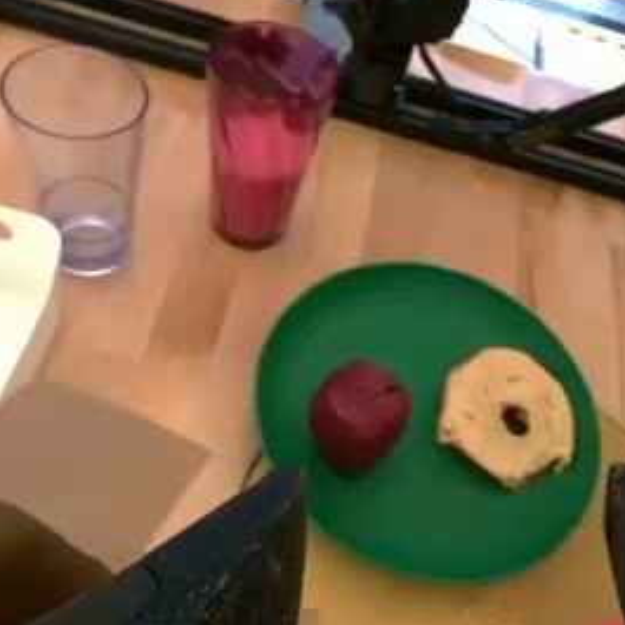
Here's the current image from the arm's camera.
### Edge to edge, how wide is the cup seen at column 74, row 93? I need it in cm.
6.9

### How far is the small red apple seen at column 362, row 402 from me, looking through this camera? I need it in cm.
46.7

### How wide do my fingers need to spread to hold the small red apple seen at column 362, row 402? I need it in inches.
2.6

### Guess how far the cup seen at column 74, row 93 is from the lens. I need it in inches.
20.1

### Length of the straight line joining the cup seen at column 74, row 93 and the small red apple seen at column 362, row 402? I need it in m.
0.286

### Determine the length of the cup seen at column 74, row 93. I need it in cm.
14.3

